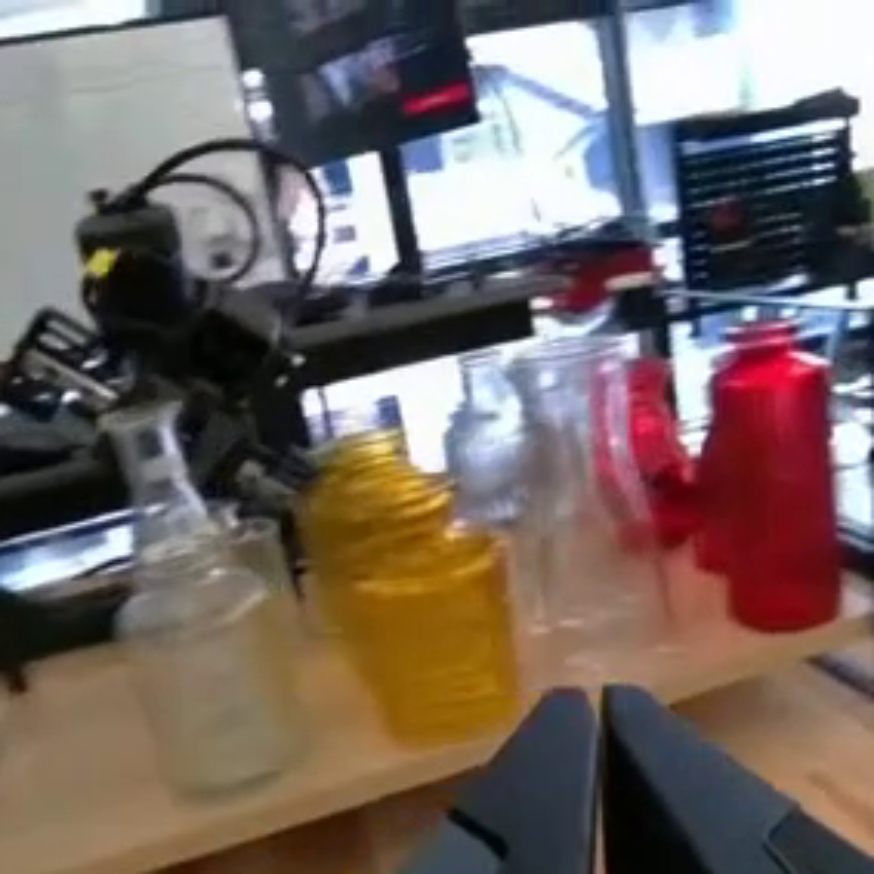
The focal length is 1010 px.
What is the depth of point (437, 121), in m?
1.174
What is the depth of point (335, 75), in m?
1.282
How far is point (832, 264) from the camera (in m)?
2.627
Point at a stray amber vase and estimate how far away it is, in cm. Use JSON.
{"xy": [406, 569], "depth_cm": 39.4}
